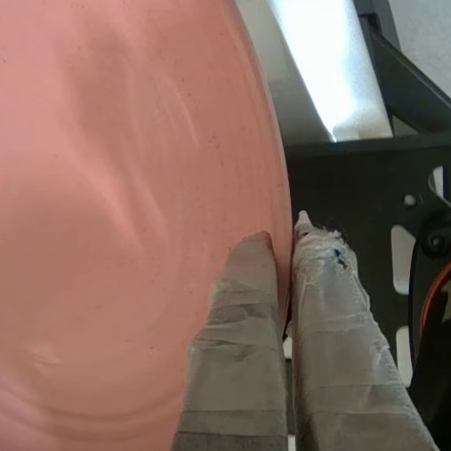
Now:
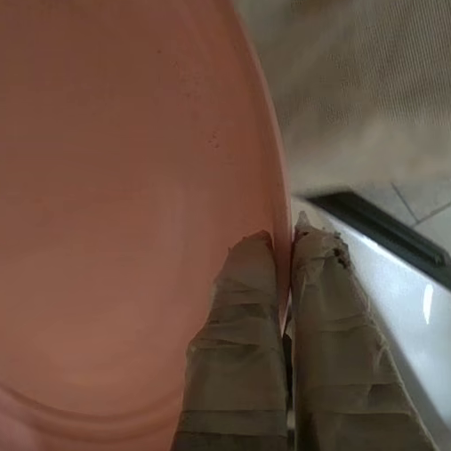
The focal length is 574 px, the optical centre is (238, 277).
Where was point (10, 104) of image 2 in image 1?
out of view
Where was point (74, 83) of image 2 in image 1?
out of view
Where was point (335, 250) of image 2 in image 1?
on the gripper
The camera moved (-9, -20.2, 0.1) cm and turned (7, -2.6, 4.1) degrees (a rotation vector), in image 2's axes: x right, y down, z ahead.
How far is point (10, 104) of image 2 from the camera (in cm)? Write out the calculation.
Same point in image 1: out of view, so can't triangulate
Depth ≈ 17.8 cm
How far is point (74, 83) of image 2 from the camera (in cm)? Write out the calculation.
Same point in image 1: out of view, so can't triangulate
Depth ≈ 16.6 cm
